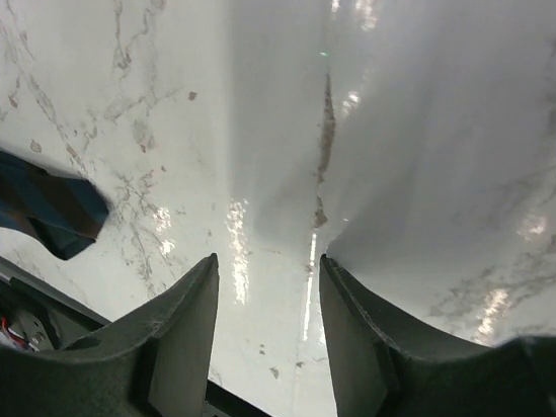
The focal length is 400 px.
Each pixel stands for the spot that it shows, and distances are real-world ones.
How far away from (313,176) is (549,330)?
0.09 metres

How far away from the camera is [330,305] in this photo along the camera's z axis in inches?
4.82

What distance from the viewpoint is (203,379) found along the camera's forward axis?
0.12 m

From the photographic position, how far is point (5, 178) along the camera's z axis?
23.1 cm

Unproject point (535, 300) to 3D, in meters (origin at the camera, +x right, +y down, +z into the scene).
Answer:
(0.076, 0.027, 0.116)

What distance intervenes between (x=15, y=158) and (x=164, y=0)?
0.537ft

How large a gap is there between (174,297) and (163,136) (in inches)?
3.18

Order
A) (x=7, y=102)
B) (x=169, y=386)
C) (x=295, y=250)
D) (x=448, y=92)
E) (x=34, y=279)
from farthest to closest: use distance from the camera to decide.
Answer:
(x=34, y=279) → (x=7, y=102) → (x=295, y=250) → (x=448, y=92) → (x=169, y=386)

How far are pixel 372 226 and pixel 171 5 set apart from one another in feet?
0.32

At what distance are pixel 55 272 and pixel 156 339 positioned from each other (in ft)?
0.89

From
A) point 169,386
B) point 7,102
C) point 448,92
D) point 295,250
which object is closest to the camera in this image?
point 169,386

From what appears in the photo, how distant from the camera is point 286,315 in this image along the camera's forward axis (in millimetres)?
180

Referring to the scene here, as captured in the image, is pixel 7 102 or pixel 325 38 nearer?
pixel 325 38

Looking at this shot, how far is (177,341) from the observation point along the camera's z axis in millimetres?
86

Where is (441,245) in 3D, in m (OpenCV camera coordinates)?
(0.051, 0.012, 0.123)

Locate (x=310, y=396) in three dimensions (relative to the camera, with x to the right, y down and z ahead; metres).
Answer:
(0.017, 0.098, 0.205)

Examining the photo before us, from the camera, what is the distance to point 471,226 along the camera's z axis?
11.5 centimetres

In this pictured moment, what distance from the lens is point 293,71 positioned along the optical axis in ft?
0.39

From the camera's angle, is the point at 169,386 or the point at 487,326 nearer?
the point at 169,386

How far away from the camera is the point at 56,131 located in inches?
7.84

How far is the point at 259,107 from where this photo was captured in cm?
13.1

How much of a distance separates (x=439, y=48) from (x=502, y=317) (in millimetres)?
85

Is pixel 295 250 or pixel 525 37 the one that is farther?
pixel 295 250
